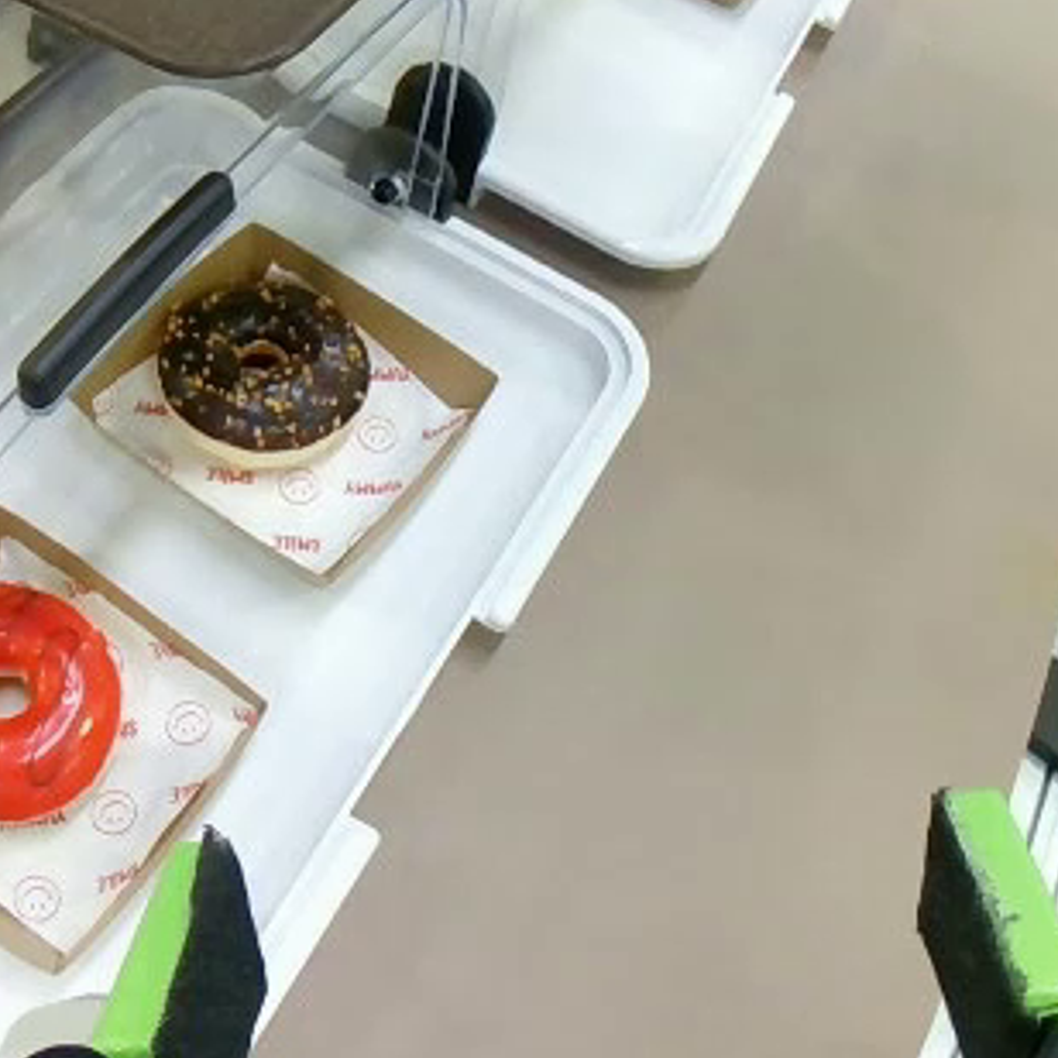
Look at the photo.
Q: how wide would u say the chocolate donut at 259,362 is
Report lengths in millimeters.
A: Approximately 91 millimeters.
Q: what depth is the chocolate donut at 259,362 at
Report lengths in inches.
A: The camera is 21 inches from the chocolate donut at 259,362.
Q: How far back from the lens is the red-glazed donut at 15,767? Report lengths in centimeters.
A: Roughly 42 centimeters.
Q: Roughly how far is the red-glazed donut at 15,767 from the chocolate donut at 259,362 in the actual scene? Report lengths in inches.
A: Looks like 8 inches.
